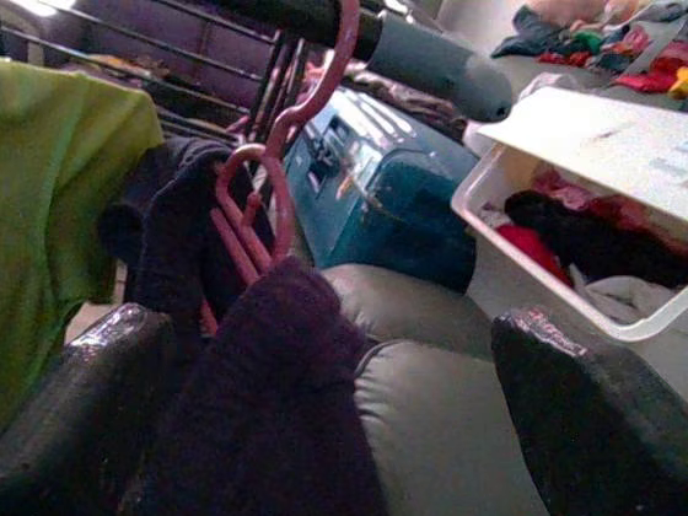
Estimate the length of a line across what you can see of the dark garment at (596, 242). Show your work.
Physical size ≈ 6.4 cm
Edges: (585, 274), (604, 221)
Size in the image = sqrt((604 - 585)^2 + (274 - 221)^2) = 56 px
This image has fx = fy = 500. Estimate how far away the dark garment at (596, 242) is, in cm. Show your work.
Depth = focal length * physical size / size in the image = 500 * 6.4 / 56 = 57.1 cm
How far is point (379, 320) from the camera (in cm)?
54.1
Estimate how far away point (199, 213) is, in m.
0.275
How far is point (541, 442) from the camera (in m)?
0.083
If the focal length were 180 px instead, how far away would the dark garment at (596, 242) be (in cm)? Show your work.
Depth = focal length * physical size / size in the image = 180 * 6.4 / 56 = 20.6 cm
